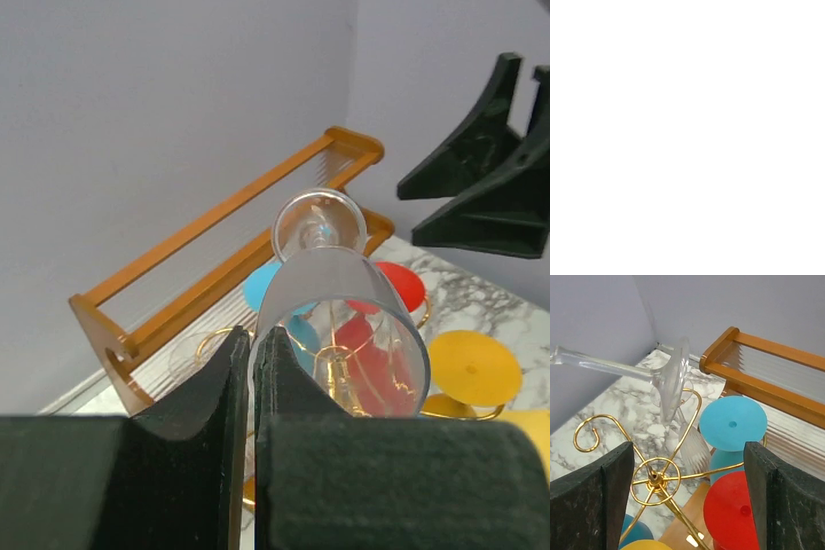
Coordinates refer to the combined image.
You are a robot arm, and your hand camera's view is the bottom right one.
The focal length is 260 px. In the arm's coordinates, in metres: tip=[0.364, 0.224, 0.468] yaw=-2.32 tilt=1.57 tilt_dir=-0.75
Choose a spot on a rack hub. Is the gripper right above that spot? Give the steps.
Rack hub: pixel (655, 479)
Going straight down, the gripper lands at: (712, 510)
Offset right in the image ≈ -0.063 m
Offset up in the image ≈ 0.044 m
Image right, in the arm's axes = (cos(yaw), sin(yaw)) = (cos(-2.32), sin(-2.32)) = (-0.681, -0.732)
Image up, in the arm's axes = (-sin(yaw), cos(yaw)) = (0.732, -0.681)
Move = offset right * image right + offset up * image up = -0.063 * (-0.681, -0.732) + 0.044 * (0.732, -0.681) = (0.075, 0.016) m
Goal = tip + move = (0.364, 0.224) + (0.075, 0.016) = (0.439, 0.240) m
Length of the move = sqrt(0.075^2 + 0.016^2) = 0.077 m
Lined up (within 0.02 m)? 0.077 >= 0.02, so no
